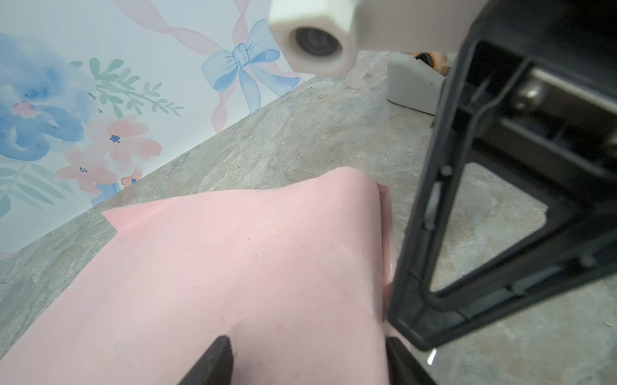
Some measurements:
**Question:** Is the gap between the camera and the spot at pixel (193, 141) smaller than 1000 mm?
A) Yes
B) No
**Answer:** A)

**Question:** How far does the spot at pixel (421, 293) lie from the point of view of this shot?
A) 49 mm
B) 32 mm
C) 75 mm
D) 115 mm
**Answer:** C)

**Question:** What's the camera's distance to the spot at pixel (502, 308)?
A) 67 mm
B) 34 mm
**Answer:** A)

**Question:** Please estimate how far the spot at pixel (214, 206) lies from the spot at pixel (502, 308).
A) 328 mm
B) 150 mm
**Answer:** B)

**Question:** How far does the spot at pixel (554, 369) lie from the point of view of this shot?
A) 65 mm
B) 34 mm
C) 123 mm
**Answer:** C)

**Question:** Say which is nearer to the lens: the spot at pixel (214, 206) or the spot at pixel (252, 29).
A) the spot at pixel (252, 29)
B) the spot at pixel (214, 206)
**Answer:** B)

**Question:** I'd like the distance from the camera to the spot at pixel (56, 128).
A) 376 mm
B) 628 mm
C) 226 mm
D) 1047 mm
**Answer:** A)

